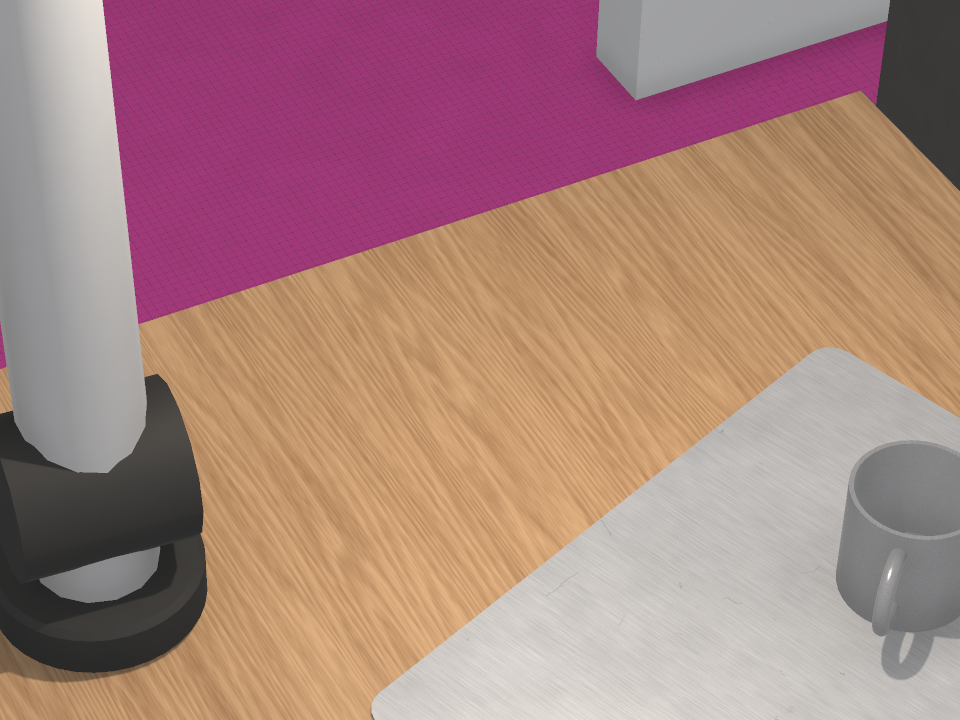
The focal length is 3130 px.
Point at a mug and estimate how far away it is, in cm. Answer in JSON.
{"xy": [895, 561], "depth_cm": 180.5}
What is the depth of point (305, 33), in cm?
354.2
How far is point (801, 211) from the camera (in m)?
2.15
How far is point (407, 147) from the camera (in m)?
3.40
